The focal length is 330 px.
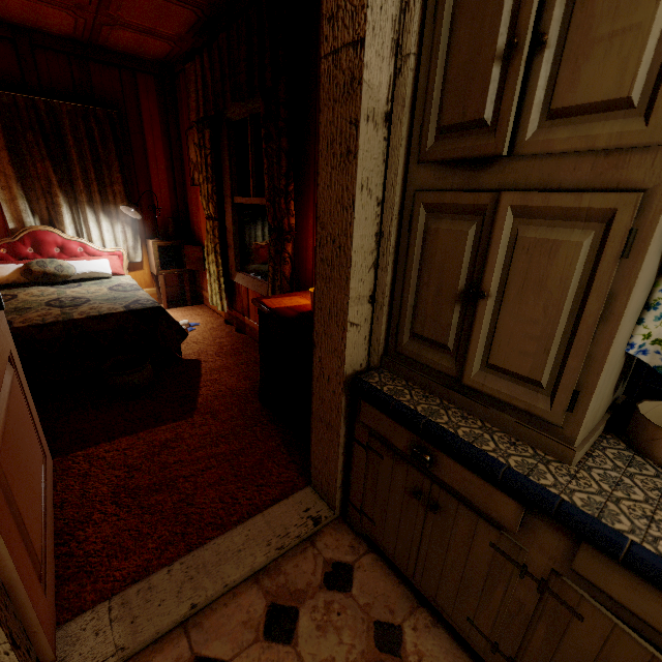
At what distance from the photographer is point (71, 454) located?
196cm

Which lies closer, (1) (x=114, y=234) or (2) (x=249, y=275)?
(2) (x=249, y=275)

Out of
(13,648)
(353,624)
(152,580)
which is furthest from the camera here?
(152,580)

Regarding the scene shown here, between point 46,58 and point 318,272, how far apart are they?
14.3ft

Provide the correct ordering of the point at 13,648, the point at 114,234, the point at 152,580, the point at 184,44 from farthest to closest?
the point at 114,234 > the point at 184,44 > the point at 152,580 > the point at 13,648

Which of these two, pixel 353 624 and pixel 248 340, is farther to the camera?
pixel 248 340

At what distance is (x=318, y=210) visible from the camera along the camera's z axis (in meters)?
1.27

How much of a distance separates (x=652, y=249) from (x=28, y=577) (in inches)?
73.6

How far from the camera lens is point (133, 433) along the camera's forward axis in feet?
7.05

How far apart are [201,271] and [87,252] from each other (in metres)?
1.29

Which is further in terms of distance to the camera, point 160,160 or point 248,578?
point 160,160

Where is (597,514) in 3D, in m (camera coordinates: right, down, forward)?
(0.61, 0.42, 0.75)

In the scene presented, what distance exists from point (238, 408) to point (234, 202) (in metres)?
2.14

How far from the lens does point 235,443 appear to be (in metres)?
2.11

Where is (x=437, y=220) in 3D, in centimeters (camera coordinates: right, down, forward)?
(35, -36, 108)

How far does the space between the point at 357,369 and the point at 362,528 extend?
741 mm

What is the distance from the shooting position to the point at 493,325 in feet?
3.26

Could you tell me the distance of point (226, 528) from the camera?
1.56 m

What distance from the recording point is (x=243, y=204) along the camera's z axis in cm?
332

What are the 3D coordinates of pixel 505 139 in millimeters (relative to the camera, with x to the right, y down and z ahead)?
(445, -489, 844)

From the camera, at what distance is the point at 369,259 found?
1.23m

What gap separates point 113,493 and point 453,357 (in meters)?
1.81

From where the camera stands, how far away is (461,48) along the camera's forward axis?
0.90 meters
